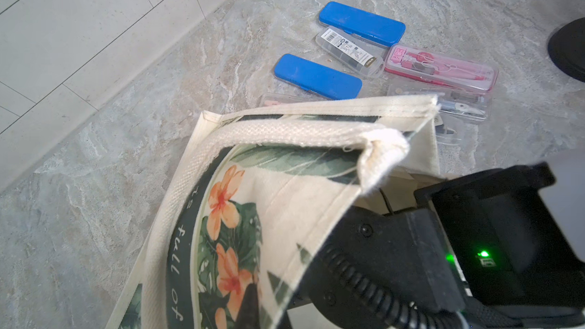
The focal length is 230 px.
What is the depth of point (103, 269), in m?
0.38
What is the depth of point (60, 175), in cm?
46.4
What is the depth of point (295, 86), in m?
0.43
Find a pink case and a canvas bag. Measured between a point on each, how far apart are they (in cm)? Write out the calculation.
Pink case: pixel (416, 63), depth ≈ 39.4 cm
Canvas bag: pixel (278, 167), depth ≈ 10.5 cm
Offset across the image ≈ 29.7 cm
Depth offset = 39.4 - 10.5 = 28.9 cm
Distance = √(offset across the image² + depth offset²) = √(29.7² + 28.9²) = 41.4 cm
